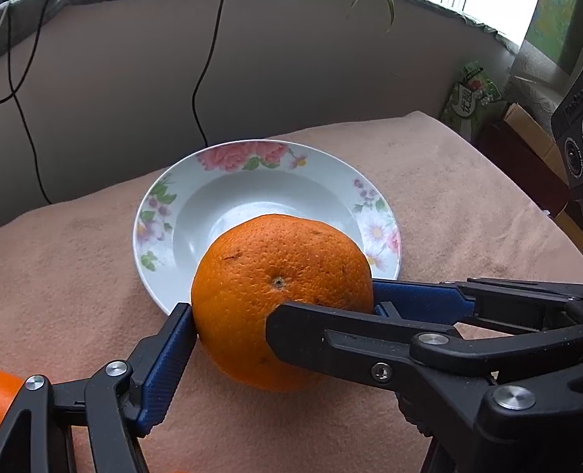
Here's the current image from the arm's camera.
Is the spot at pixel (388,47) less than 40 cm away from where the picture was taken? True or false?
false

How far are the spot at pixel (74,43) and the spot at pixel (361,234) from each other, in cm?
approx. 36.0 cm

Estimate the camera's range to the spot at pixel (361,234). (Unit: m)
approx. 0.220 m

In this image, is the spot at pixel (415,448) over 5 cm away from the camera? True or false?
true

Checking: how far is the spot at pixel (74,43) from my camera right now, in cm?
approx. 22.1 cm

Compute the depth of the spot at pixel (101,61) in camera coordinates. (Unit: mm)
approx. 257 mm

